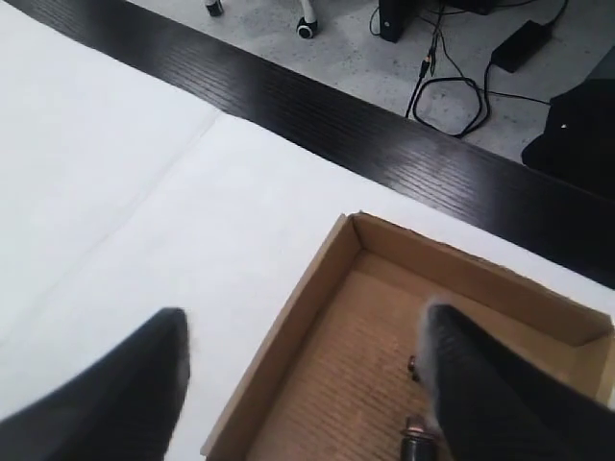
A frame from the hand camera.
Looking through the camera, the spot at pixel x=130, y=234 is about 0.358m away.
Looking through the camera, the cardboard box at x=462, y=279 is about 0.278m away.
Looking through the camera, the spot at pixel x=5, y=299 is about 0.348m away.
Looking through the camera, the spot at pixel x=345, y=56 is about 1.485m away.
Looking through the camera, the spot at pixel x=208, y=190 is about 0.366m away.
Looking through the camera, the spot at pixel x=317, y=69 is about 1.480m away.
